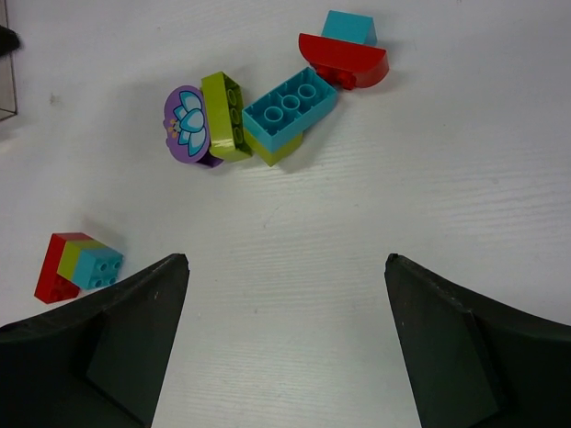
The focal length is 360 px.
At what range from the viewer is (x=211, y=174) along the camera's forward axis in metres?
0.309

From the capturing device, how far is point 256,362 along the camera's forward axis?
0.955 ft

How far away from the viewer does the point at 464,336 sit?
0.082 metres

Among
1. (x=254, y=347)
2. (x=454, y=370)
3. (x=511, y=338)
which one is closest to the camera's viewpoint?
(x=511, y=338)

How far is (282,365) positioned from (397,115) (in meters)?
0.208

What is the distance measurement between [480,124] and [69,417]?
26.4 cm

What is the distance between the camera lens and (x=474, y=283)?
241mm

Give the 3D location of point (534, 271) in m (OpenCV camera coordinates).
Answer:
(0.159, 0.037, 0.229)

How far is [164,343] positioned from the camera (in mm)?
125

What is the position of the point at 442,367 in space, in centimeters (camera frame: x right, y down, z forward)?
(4.1, 4.0, 9.5)

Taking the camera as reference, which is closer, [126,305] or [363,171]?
[126,305]

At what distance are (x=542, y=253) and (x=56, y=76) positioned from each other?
461 mm

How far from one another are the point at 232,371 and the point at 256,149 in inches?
7.15

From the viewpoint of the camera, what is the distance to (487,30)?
0.242 meters

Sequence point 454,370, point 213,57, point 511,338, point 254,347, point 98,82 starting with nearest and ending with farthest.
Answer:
1. point 511,338
2. point 454,370
3. point 254,347
4. point 213,57
5. point 98,82

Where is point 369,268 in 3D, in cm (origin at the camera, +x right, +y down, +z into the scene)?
(6.1, 4.0, 26.4)

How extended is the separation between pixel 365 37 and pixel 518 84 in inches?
4.14

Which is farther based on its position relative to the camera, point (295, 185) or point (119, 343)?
point (295, 185)

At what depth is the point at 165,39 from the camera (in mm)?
330

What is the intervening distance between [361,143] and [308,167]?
0.044m

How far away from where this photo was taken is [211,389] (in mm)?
304

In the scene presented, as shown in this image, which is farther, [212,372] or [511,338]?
[212,372]

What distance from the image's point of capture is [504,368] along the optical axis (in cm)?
6.7
